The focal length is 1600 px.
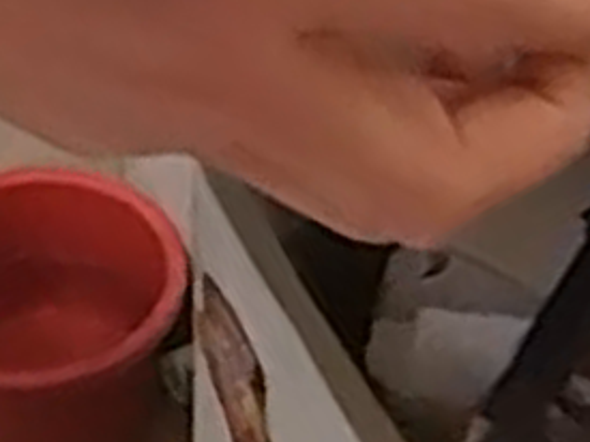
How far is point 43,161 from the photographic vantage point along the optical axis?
4.225 ft

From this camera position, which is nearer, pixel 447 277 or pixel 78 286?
pixel 447 277

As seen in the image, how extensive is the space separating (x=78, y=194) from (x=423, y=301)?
80.8cm

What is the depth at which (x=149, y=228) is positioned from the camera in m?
1.274

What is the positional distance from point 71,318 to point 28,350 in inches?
2.21

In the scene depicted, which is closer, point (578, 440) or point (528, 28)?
point (528, 28)

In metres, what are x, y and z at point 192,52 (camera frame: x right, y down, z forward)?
(-0.016, -0.026, 0.244)

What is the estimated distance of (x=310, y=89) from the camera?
252 millimetres

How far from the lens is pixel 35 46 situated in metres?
0.251

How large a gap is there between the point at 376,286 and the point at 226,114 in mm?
256

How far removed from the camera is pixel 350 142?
0.254m

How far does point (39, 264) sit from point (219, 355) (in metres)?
0.733

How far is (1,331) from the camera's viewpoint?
45.80 inches

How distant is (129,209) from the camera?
4.215 feet

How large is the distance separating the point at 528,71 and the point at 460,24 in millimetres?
26

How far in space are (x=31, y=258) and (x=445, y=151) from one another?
0.998 metres

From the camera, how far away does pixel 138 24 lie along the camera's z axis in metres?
0.242

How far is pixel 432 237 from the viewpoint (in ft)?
0.860

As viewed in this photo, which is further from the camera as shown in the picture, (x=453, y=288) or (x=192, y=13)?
(x=453, y=288)

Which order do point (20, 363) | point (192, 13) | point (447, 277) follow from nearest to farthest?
1. point (192, 13)
2. point (447, 277)
3. point (20, 363)

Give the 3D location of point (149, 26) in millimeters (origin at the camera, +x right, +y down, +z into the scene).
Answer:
(-22, -29, 241)

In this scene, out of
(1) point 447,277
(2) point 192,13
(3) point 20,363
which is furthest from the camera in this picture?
(3) point 20,363

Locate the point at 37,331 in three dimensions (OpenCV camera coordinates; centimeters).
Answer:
(-19.4, 8.3, 119.4)
